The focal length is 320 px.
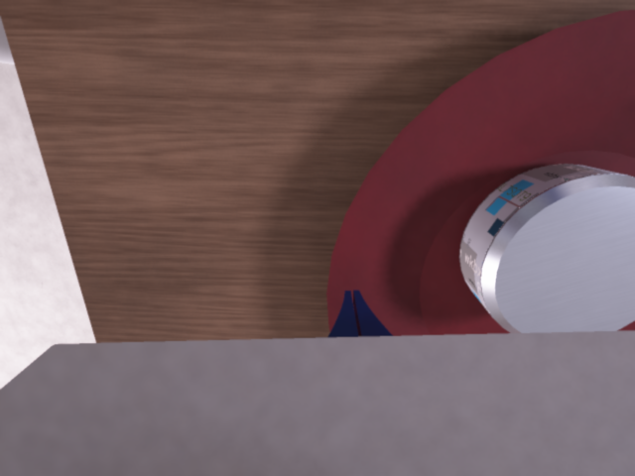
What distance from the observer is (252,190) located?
0.173 metres

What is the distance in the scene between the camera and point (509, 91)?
5.29 inches

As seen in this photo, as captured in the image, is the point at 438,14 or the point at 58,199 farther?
the point at 58,199

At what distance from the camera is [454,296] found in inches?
7.39

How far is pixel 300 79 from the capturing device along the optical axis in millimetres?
152

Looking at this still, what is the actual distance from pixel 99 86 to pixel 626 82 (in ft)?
0.776

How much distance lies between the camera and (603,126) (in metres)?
0.148

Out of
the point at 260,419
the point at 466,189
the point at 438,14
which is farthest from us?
the point at 466,189

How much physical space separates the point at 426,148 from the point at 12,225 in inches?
48.12

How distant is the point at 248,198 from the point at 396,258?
86 millimetres

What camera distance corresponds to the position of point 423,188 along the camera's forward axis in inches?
6.16

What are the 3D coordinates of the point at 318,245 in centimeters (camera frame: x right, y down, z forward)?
(0.1, 0.4, 18.3)

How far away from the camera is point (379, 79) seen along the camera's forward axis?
5.93 inches

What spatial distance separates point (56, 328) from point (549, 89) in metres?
1.390

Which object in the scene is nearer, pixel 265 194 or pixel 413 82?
pixel 413 82

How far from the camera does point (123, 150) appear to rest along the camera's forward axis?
0.547 feet

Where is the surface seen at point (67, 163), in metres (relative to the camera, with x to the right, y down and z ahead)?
(-0.132, -0.040, 0.170)
